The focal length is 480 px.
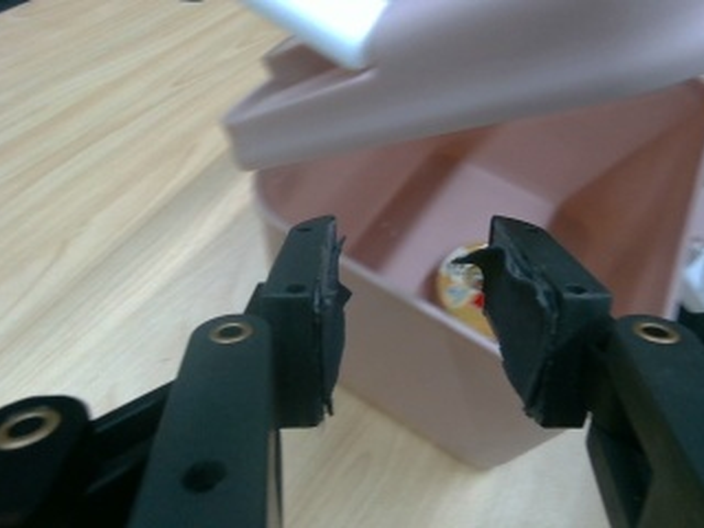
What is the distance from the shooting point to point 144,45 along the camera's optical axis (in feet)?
1.41

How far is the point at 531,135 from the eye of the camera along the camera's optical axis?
32.6 centimetres

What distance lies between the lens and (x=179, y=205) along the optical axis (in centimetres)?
33.3

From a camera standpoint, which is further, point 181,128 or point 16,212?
point 181,128

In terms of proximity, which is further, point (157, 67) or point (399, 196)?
point (157, 67)

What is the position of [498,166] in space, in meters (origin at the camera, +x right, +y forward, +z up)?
(0.112, 0.358, 0.075)

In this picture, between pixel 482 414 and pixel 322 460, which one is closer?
pixel 482 414

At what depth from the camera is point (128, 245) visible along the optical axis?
312mm

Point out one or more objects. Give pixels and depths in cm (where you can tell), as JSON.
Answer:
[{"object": "round tin", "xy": [463, 289], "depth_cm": 28.0}, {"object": "lid", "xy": [529, 67]}]

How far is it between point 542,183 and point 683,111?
0.349 feet

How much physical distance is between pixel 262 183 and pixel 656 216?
0.626 ft

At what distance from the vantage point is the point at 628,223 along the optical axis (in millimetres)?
270

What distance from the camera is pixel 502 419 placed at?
7.49 inches

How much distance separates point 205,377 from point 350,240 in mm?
257

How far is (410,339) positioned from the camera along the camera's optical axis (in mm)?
185

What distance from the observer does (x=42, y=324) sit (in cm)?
27.8

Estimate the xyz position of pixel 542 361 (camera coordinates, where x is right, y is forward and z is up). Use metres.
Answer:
(0.033, 0.080, -0.017)

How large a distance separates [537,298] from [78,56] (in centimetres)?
46.0
